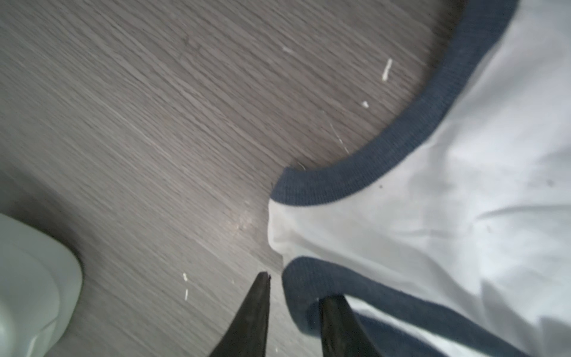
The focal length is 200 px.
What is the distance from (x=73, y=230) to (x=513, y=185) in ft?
0.783

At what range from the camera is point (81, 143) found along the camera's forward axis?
120 mm

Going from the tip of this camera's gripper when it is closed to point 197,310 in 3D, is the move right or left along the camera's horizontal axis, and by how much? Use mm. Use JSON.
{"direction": "left", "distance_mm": 57}

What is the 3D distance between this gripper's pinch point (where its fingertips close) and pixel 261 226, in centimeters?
3.3

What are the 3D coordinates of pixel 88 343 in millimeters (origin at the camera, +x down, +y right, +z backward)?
(110, -138, -137)

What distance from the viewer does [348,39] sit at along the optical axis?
0.320 ft

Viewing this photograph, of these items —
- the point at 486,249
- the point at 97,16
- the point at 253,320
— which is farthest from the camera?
the point at 97,16

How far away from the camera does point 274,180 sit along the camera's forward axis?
110 millimetres

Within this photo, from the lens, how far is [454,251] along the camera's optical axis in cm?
8.8

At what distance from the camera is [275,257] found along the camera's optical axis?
0.377ft

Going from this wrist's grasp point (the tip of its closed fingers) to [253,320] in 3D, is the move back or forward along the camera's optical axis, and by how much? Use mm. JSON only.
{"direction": "back", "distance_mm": 29}

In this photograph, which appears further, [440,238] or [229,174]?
[229,174]

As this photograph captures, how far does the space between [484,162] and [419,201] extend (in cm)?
2.9

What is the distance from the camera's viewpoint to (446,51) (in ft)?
0.301

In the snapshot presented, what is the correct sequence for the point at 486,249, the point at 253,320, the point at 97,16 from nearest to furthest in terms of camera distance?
the point at 253,320
the point at 486,249
the point at 97,16

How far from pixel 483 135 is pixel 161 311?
19.4 centimetres

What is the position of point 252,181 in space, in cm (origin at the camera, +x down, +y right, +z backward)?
(0.4, -2.1, -11.1)

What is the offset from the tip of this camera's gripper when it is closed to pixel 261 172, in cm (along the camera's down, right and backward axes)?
(-5.1, -1.5, -1.6)

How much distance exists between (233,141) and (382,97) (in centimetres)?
7.9

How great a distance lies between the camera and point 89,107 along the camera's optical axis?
0.117 meters

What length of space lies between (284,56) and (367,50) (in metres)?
0.041

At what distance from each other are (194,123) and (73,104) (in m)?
0.077

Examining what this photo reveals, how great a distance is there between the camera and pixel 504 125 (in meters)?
0.081

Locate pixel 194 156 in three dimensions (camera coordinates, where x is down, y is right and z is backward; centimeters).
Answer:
(-0.9, -5.4, -11.3)

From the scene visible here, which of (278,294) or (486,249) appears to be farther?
(278,294)

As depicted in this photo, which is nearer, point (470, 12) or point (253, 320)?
point (253, 320)

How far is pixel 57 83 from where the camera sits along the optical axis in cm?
11.8
